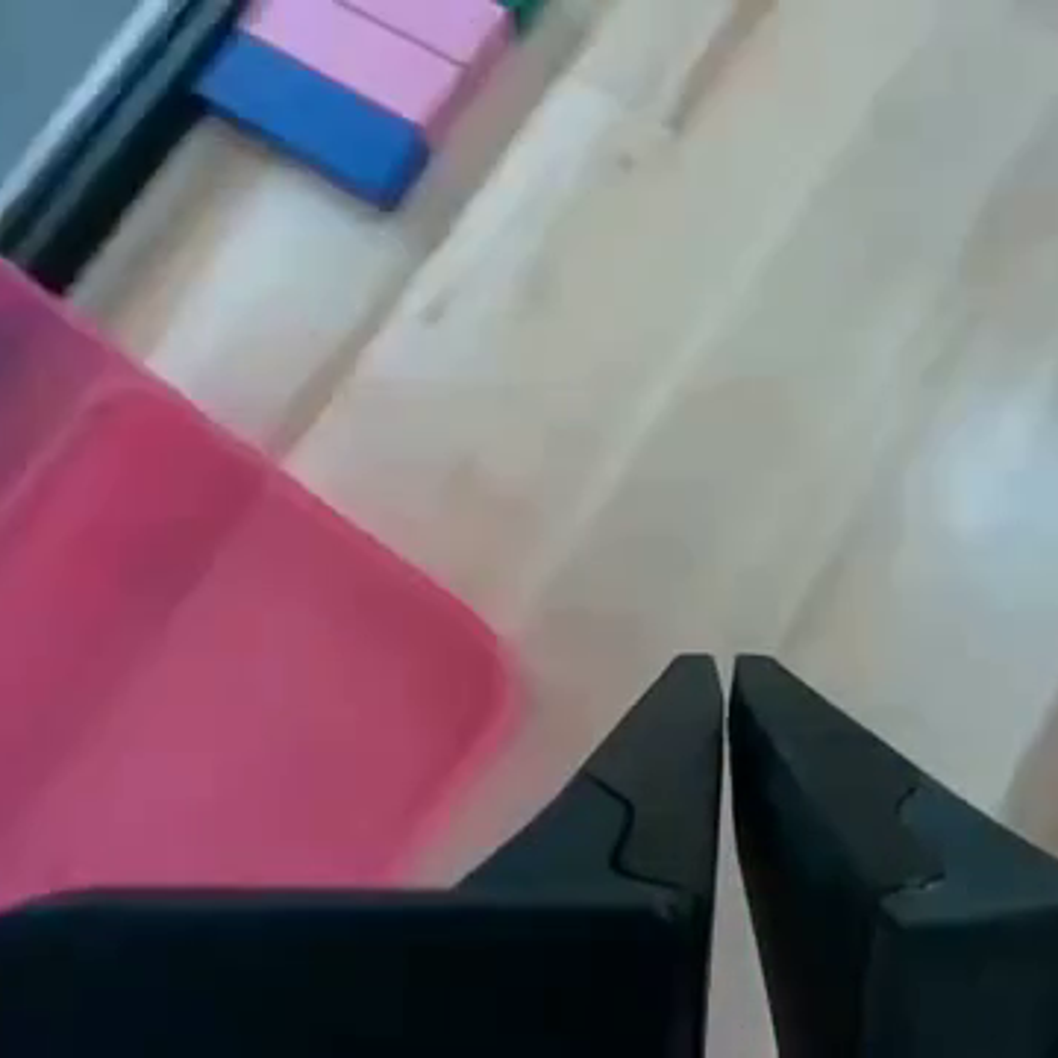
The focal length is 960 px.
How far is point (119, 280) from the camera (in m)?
0.302
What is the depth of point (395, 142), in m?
0.285
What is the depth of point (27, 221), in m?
0.292
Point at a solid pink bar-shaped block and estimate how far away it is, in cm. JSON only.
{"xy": [418, 101], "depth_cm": 28.7}
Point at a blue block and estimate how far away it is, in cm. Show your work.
Pixel: (327, 127)
Endpoints: (212, 65), (416, 176)
Apparent size = √((416 − 212)² + (176 − 65)²) = 232 px
Actual size ≈ 7.5 cm
Distance from the camera = focal length × actual size / apparent size = 960 × 7.5 / 232 = 31.0 cm
